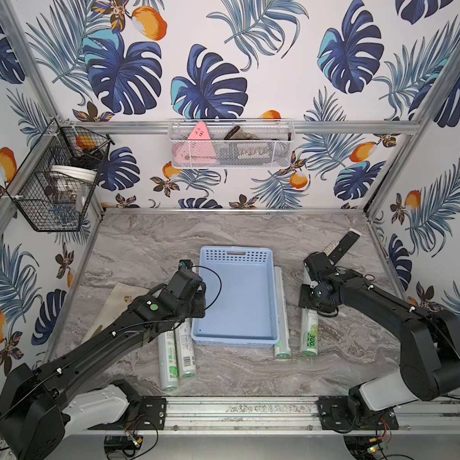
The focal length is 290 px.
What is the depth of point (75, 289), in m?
1.04
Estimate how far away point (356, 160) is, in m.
1.09
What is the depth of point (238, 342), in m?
0.84
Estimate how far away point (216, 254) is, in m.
1.03
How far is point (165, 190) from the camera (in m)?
1.21
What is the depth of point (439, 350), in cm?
49.4
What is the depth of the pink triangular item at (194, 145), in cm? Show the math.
Edges: (194, 126), (194, 164)
True size ≈ 11.7 cm
Size in the image = 164 − 126 = 38 px
Distance from the camera = focal length × true size ÷ size in the image = 290 × 11.7 ÷ 38 = 89.3 cm
